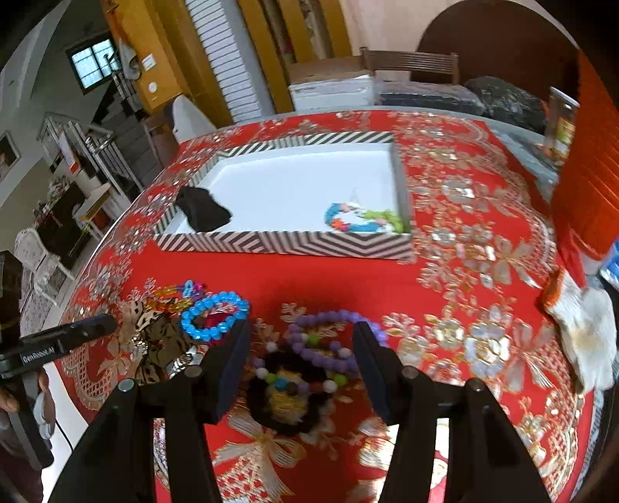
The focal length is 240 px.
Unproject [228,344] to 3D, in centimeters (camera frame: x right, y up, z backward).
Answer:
(-3.0, -3.4, -9.3)

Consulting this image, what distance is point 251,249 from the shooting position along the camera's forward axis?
254mm

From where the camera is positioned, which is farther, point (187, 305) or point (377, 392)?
point (187, 305)

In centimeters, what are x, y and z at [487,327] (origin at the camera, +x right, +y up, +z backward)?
(16.1, -5.3, -14.9)

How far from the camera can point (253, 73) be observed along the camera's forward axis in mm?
905

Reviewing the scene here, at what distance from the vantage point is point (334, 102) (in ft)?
1.938

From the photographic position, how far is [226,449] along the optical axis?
0.141 metres

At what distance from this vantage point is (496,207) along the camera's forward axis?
218mm

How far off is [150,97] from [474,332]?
1.652m

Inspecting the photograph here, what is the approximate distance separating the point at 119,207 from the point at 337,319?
2983 millimetres

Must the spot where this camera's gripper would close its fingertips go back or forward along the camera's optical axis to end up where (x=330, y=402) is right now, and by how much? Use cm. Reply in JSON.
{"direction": "forward", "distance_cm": 2.4}

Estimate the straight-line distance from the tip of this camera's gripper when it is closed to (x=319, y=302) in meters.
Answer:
0.081

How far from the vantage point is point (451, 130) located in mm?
357

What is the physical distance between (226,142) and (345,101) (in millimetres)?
371

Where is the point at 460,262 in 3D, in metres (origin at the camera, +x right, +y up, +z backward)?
(0.159, 0.003, -0.193)

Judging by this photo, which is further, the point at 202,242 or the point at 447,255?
the point at 202,242

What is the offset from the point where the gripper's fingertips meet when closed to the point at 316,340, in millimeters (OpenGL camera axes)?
(13, -24, -54)

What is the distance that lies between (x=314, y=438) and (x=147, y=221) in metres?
0.457

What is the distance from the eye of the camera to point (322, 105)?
1.995ft

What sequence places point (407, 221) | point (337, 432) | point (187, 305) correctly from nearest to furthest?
point (337, 432)
point (407, 221)
point (187, 305)

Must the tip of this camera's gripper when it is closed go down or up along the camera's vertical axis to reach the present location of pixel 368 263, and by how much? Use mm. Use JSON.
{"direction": "up", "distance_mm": 38}

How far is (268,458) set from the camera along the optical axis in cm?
13.3

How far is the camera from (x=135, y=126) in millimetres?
2414

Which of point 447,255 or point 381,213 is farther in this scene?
point 381,213

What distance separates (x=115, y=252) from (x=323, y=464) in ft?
1.593

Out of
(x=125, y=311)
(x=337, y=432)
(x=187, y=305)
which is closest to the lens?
(x=337, y=432)

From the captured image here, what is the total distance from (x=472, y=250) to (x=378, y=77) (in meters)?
0.889
